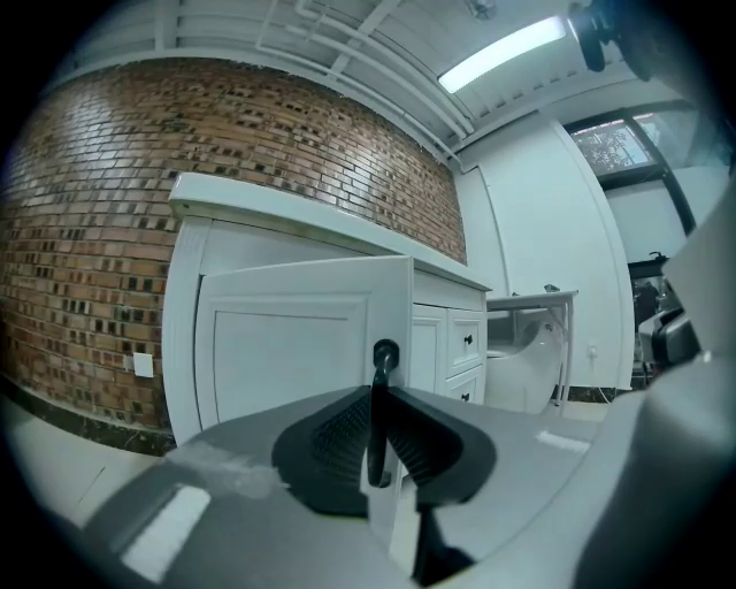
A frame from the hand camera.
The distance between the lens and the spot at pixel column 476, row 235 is 1.52 m.
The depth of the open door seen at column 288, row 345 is 0.15 m.
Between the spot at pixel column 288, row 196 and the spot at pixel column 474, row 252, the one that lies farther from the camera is the spot at pixel column 474, row 252.
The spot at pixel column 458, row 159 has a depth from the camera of 1.57 m.
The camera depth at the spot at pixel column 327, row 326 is 0.14 m.
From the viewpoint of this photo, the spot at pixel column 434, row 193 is 1.38 m away.
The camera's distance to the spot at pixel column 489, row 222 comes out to 1.41 m.
